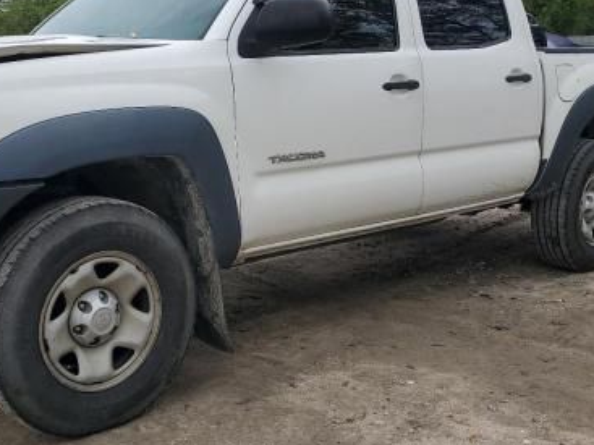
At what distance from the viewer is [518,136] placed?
4.82m

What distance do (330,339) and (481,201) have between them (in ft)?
4.00

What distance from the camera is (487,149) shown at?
4633 mm

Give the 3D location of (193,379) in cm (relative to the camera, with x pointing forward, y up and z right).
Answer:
(360, -67, -44)

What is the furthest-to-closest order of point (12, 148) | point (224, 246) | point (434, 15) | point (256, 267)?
point (256, 267) > point (434, 15) > point (224, 246) > point (12, 148)

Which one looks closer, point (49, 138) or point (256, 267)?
point (49, 138)

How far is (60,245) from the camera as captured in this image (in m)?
2.80

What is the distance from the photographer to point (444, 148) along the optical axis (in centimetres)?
433

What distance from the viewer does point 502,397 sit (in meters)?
3.49

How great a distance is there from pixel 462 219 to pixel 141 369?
462cm

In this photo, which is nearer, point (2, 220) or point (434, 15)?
point (2, 220)

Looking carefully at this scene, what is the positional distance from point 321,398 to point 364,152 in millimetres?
1153

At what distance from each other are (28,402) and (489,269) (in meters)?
3.55

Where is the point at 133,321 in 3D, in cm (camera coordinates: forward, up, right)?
(306, -36, -60)

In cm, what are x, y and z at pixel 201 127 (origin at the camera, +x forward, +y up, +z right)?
(323, 37, -37)

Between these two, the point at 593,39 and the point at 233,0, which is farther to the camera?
the point at 593,39

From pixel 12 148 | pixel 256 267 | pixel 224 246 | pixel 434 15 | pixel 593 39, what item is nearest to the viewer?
pixel 12 148

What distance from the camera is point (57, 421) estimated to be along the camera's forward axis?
9.46ft

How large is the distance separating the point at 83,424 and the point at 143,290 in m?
0.52

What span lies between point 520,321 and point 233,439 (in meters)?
2.03

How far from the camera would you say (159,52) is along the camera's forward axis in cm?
320

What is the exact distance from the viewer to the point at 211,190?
10.8 ft

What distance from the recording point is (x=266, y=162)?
3.51 meters
